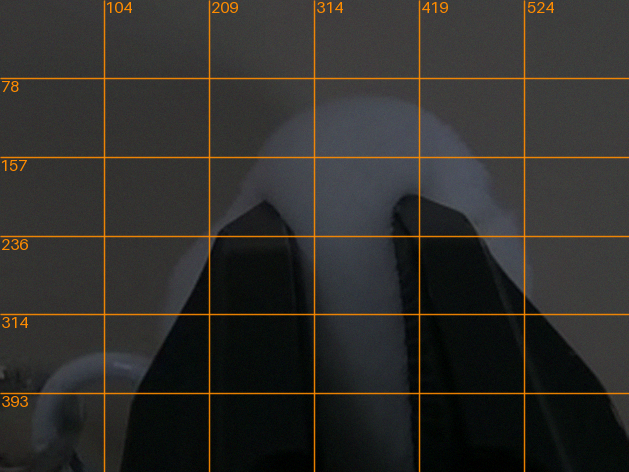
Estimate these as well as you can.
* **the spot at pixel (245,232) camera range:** 80mm.
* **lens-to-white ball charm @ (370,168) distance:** 88mm.
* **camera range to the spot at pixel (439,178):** 93mm.
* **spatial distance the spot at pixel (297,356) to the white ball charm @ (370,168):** 29mm.
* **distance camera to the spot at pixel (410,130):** 94mm.
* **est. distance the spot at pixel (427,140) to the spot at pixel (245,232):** 26mm.
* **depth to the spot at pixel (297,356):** 65mm.
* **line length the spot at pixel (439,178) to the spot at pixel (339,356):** 27mm.
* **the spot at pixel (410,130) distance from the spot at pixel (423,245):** 23mm.
